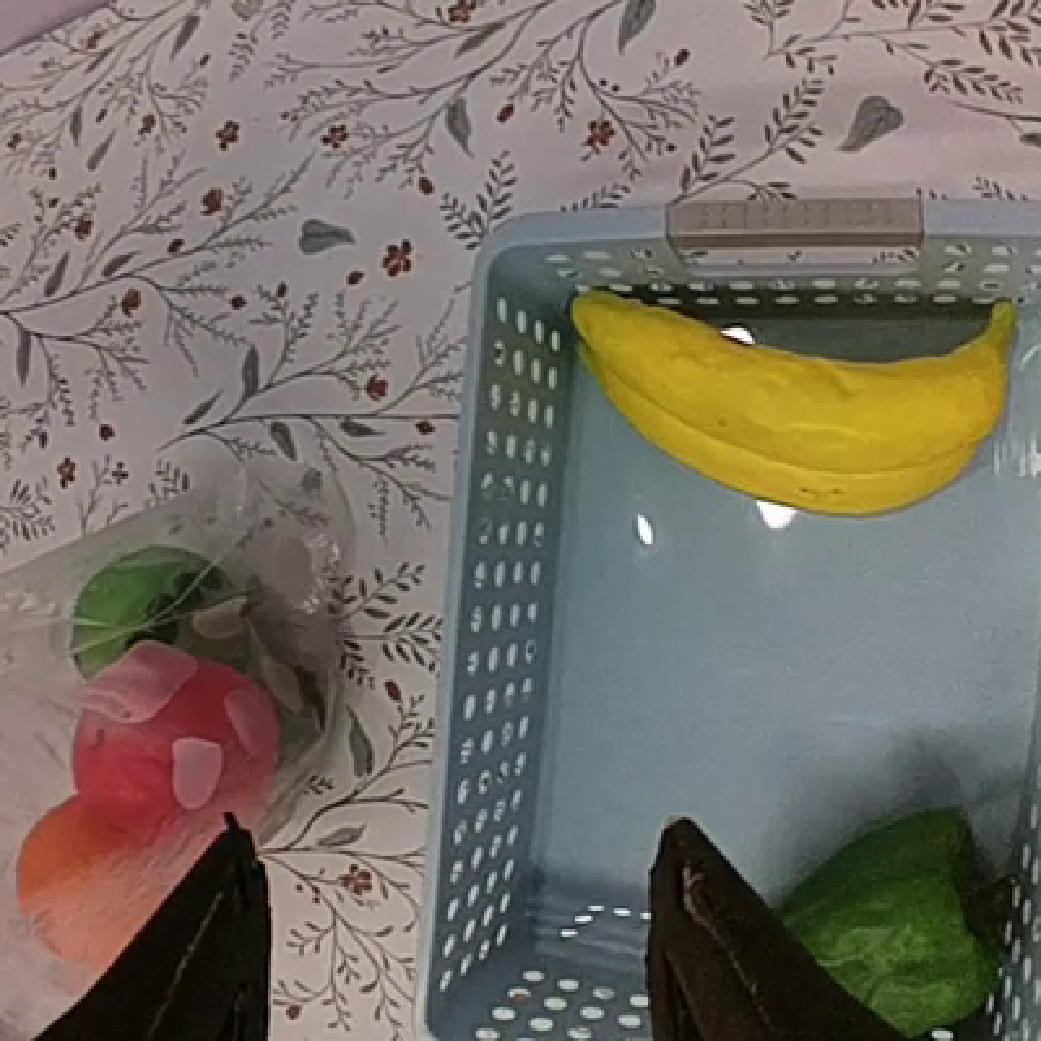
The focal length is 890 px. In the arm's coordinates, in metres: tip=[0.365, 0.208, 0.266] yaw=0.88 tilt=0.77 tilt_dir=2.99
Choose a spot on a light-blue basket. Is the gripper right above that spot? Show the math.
Light-blue basket: pixel (675, 644)
Spot straight below the gripper: (746, 667)
Error right in the picture ≈ -0.027 m
Error up in the picture ≈ 0.010 m
Picture right, in the arm's axes = (cos(yaw), sin(yaw)) = (cos(0.88), sin(0.88)) = (0.637, 0.771)
Picture up, in the arm's axes = (-sin(yaw), cos(yaw)) = (-0.771, 0.637)
Move = error right × picture right + error up × picture up = -0.027 × (0.637, 0.771) + 0.010 × (-0.771, 0.637) = (-0.025, -0.014) m
Goal = tip + move = (0.365, 0.208) + (-0.025, -0.014) = (0.340, 0.194) m
Length of the move = √((-0.025)² + (-0.014)²) = 0.029 m
Lined up (within 0.02 m)? 0.029 ≥ 0.02, so no
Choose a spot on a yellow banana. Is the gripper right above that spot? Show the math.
Yellow banana: pixel (818, 415)
Spot straight below the gripper: (746, 667)
Error right in the picture ≈ 0.035 m
Error up in the picture ≈ 0.080 m
Picture right, in the arm's axes = (cos(yaw), sin(yaw)) = (cos(0.88), sin(0.88)) = (0.637, 0.771)
Picture up, in the arm's axes = (-sin(yaw), cos(yaw)) = (-0.771, 0.637)
Move = error right × picture right + error up × picture up = 0.035 × (0.637, 0.771) + 0.080 × (-0.771, 0.637) = (-0.039, 0.078) m
Goal = tip + move = (0.365, 0.208) + (-0.039, 0.078) = (0.326, 0.286) m
Length of the move = √((-0.039)² + 0.078²) = 0.087 m
Lined up (within 0.02 m)? 0.087 ≥ 0.02, so no
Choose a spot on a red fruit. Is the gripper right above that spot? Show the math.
Red fruit: pixel (175, 735)
Spot straight below the gripper: (746, 667)
Error right in the picture ≈ -0.174 m
Error up in the picture ≈ -0.018 m
Picture right, in the arm's axes = (cos(yaw), sin(yaw)) = (cos(0.88), sin(0.88)) = (0.637, 0.771)
Picture up, in the arm's axes = (-sin(yaw), cos(yaw)) = (-0.771, 0.637)
Move = error right × picture right + error up × picture up = -0.174 × (0.637, 0.771) + (-0.018) × (-0.771, 0.637) = (-0.097, -0.146) m
Goal = tip + move = (0.365, 0.208) + (-0.097, -0.146) = (0.268, 0.062) m
Length of the move = √((-0.097)² + (-0.146)²) = 0.175 m
Lined up (within 0.02 m)? 0.175 ≥ 0.02, so no
